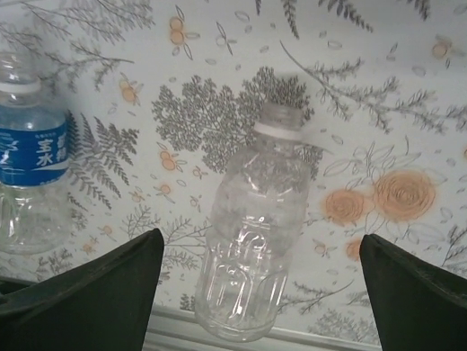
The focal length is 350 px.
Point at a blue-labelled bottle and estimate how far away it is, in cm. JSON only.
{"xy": [22, 130], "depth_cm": 24.4}
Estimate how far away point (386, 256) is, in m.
0.116
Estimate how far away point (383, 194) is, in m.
0.245
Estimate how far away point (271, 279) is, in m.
0.308
